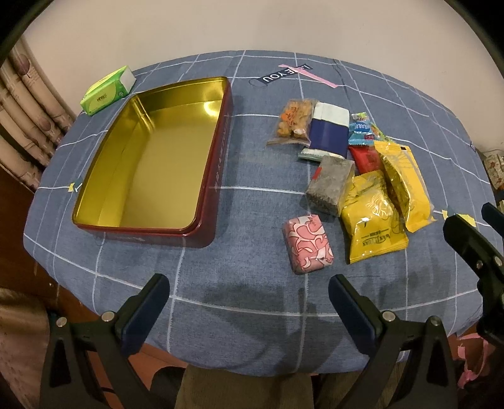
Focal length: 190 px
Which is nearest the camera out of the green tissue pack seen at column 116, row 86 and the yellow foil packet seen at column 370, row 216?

I'd say the yellow foil packet.

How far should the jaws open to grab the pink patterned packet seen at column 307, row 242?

3.8 cm, roughly.

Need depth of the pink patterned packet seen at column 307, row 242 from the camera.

I'd say 16.0 cm.

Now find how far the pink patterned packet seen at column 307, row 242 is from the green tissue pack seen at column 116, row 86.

They're about 50.2 cm apart.

